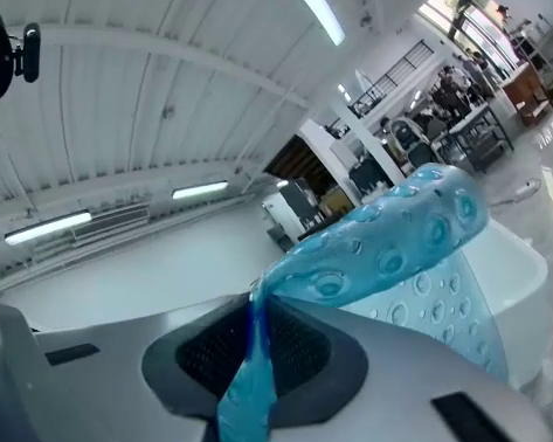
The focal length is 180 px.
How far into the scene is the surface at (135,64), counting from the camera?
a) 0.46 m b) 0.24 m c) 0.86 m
c
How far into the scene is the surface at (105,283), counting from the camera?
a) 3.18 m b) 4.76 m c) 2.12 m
c
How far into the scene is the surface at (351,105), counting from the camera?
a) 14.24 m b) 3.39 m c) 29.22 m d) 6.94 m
d
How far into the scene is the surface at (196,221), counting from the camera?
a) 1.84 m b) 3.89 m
b
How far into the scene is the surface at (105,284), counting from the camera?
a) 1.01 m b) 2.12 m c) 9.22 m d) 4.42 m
b
